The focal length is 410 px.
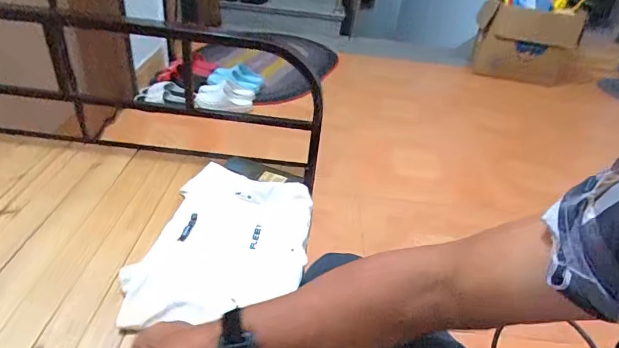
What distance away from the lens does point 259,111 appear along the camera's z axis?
1949 millimetres

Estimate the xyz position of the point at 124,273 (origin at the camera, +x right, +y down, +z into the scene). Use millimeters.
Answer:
(-255, 137, 563)

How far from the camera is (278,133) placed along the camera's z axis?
85.8cm

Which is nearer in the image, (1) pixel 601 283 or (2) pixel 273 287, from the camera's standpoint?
(1) pixel 601 283

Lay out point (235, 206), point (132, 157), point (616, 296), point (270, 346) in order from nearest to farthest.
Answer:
1. point (616, 296)
2. point (270, 346)
3. point (235, 206)
4. point (132, 157)

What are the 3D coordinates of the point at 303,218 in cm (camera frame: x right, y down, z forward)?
(-1.1, 7.6, 69.4)

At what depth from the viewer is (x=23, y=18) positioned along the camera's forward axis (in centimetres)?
72.8

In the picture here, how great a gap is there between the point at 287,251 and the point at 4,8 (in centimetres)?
65.1

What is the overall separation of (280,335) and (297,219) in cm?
32.1

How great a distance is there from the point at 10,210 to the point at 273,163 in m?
0.461

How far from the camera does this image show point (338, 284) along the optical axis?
385 mm

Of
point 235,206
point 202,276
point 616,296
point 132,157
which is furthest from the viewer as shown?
point 132,157

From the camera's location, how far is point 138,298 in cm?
52.6

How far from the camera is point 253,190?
0.726 m

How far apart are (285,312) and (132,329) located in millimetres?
241

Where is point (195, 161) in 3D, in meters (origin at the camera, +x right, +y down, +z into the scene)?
(-0.233, -0.026, 0.828)

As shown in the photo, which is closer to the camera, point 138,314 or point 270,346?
point 270,346

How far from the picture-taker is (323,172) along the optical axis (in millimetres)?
1469

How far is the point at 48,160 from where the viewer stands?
75.8 cm

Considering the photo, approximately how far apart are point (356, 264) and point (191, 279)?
0.275m

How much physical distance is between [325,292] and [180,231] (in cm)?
33.8

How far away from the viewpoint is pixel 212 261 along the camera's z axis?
600 millimetres

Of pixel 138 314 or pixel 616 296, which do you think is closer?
pixel 616 296
